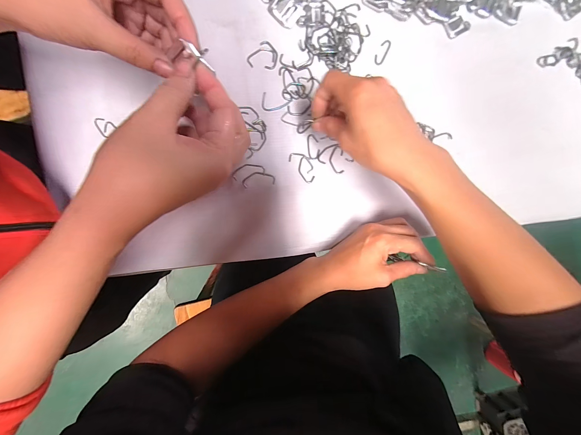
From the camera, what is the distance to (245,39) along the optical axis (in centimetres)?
29.7

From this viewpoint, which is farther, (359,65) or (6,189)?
(359,65)

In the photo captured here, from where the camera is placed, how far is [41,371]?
0.472 feet

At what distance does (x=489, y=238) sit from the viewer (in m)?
0.187

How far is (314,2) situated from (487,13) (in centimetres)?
22.8

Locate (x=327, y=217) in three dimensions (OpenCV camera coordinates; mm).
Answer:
(48, 0, 318)

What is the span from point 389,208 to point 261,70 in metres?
0.235

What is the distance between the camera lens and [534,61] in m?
0.336

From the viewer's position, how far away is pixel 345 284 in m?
0.272

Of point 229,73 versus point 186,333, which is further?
point 229,73

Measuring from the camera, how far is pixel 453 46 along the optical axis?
323 mm

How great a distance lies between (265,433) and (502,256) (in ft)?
0.762

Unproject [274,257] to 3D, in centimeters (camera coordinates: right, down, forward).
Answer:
(-2.1, 5.0, 31.0)

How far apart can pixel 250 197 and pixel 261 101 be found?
11.8cm

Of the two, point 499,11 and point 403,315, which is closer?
point 499,11

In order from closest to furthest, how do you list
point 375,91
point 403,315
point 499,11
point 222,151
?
point 222,151, point 375,91, point 499,11, point 403,315

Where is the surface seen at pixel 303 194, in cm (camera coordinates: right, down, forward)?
(1.6, -2.9, 31.2)

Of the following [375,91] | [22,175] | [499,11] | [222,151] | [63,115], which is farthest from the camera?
[499,11]

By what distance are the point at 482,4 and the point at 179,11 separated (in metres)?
0.380

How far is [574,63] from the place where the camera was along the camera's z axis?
1.102 ft

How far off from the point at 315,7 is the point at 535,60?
0.308m

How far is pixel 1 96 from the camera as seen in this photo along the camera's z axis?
16.59 inches

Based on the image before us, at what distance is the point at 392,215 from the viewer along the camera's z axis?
318mm
